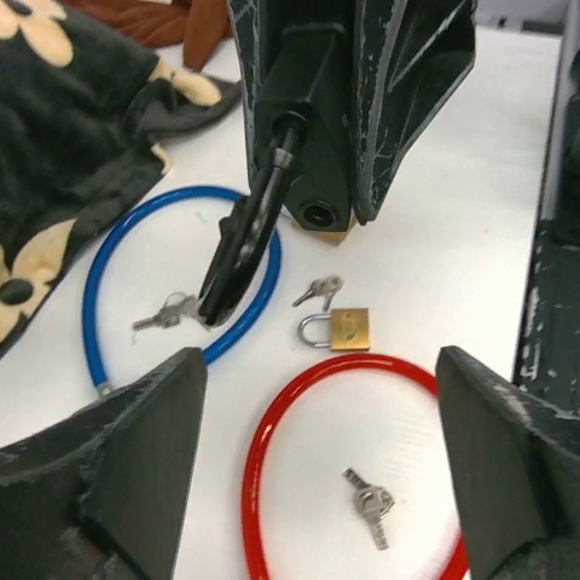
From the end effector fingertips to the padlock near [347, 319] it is 279mm.
